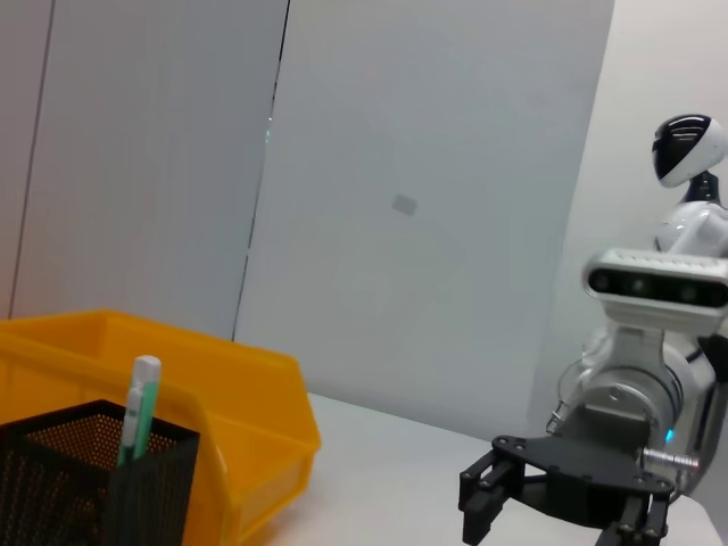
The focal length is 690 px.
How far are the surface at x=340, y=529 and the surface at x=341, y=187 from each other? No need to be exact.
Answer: 49 centimeters
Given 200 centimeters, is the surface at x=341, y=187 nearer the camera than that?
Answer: yes
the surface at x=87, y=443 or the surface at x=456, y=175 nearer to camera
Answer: the surface at x=87, y=443
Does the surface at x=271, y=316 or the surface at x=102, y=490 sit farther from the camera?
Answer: the surface at x=271, y=316
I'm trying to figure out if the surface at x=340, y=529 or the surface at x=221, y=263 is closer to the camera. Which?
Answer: the surface at x=340, y=529
